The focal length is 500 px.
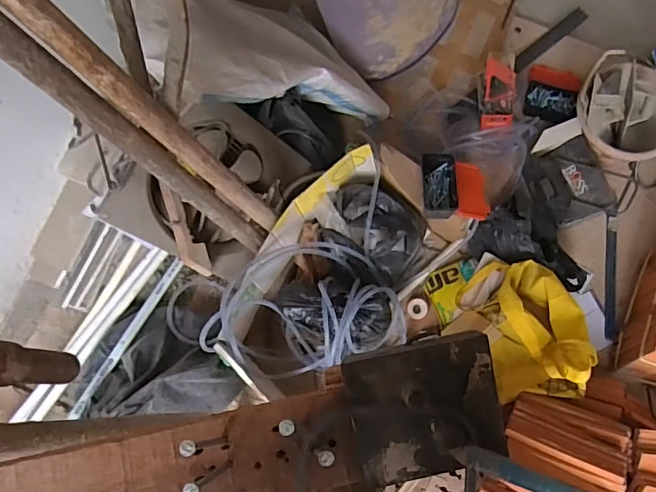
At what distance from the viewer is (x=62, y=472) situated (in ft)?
1.00

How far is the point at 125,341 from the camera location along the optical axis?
1.24m

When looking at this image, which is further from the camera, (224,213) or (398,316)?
(398,316)

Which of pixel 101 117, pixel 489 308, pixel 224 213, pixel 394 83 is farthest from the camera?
pixel 394 83

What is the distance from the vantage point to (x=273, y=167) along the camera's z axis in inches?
50.44

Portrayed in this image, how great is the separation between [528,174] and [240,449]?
3.787 ft

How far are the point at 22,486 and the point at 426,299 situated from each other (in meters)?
1.02

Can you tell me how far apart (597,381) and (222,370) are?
88.6cm

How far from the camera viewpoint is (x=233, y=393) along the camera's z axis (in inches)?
46.56

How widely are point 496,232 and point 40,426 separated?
0.99m

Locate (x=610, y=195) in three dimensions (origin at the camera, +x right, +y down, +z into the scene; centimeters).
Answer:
(73.2, -13.2, 121.2)

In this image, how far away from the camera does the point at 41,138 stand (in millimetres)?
1181

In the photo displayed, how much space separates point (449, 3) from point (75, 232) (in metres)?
1.07

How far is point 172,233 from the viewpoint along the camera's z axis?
3.852ft

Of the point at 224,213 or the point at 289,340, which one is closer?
the point at 224,213

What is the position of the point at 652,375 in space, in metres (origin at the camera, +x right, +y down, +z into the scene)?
(0.738, 0.292, 1.005)

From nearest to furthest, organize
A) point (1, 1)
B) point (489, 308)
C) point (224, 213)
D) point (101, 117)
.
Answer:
point (1, 1)
point (101, 117)
point (224, 213)
point (489, 308)

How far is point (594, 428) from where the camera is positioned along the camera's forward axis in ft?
2.96

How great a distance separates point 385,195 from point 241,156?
1.166 feet

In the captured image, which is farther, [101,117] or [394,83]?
[394,83]

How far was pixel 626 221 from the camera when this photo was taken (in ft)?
4.17

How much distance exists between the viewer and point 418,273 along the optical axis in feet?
4.14

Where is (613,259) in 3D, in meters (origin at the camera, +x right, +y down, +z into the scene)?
(0.764, 0.034, 1.233)
